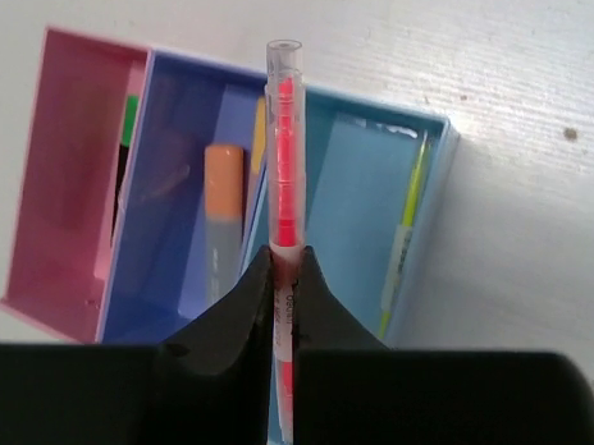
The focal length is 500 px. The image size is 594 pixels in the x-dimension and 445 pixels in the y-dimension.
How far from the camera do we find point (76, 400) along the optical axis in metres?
0.03

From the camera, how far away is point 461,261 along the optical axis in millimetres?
267

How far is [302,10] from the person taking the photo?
28.7 centimetres

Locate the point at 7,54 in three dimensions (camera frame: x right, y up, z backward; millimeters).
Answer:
(-221, 128, -380)

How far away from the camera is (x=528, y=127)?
248mm

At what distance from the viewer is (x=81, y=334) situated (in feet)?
0.99

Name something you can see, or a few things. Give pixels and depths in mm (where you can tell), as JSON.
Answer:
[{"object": "dark blue-purple bin", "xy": [176, 151], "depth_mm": 281}, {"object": "pink bin", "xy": [60, 209], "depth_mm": 310}, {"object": "orange highlighter", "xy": [220, 209], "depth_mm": 298}, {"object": "light blue bin", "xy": [348, 196], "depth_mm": 284}, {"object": "thin pink-red pen", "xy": [283, 164], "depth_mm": 127}, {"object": "yellow-green stick", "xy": [406, 228]}]

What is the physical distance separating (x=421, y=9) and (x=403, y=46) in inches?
0.83

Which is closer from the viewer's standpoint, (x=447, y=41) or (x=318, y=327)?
(x=318, y=327)

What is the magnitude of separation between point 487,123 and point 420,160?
39 mm

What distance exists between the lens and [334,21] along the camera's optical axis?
28.0 centimetres

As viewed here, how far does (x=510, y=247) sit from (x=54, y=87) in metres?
0.26

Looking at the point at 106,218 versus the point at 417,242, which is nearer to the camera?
the point at 417,242

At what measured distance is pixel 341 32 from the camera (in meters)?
0.28

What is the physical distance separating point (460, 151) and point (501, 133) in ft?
0.07

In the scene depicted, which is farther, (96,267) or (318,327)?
(96,267)

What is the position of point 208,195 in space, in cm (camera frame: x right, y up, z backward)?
(-5.3, 1.7, -29.9)

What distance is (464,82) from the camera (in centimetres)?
25.7
